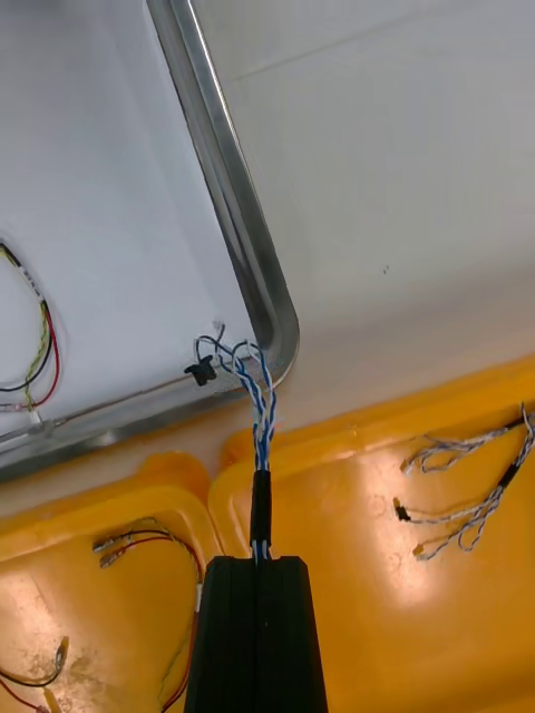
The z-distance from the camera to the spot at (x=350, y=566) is 33.8cm.
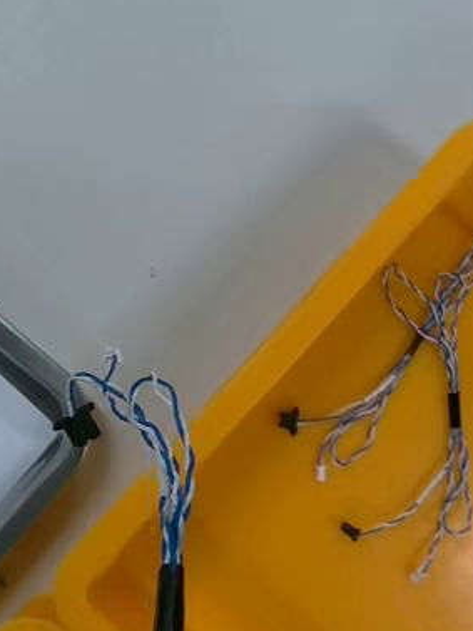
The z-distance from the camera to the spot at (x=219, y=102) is 38.0cm.
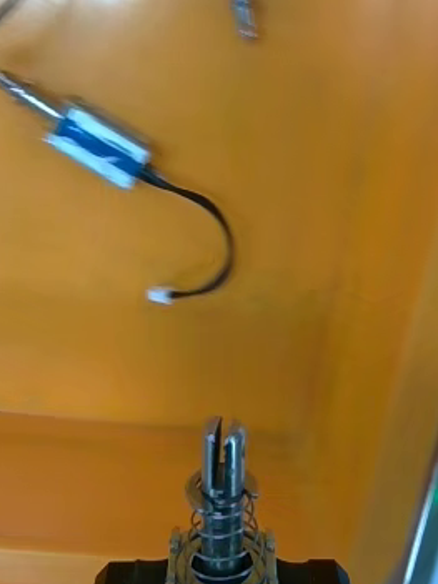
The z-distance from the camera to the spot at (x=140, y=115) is 21.4cm.
